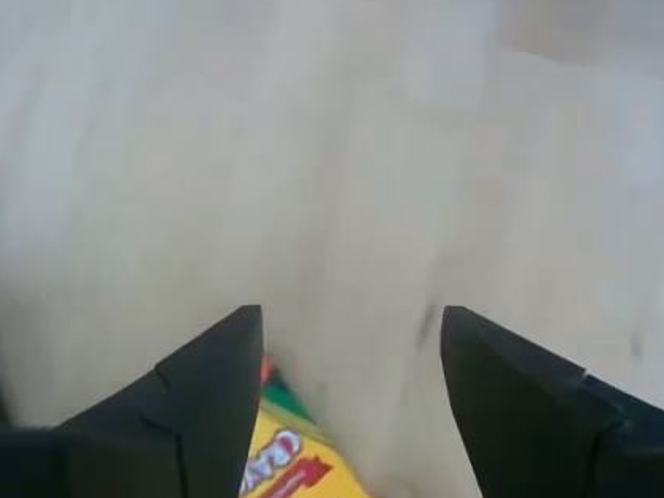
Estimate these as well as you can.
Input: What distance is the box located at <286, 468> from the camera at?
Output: Roughly 8.2 inches
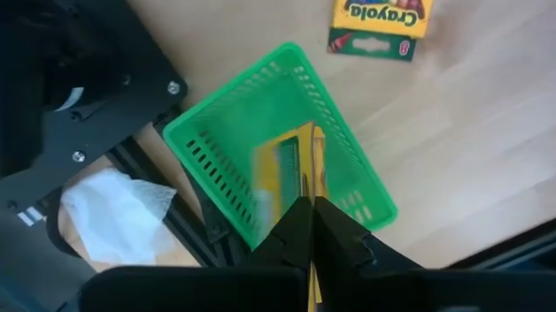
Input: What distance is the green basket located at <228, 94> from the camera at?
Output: Roughly 7.9 inches
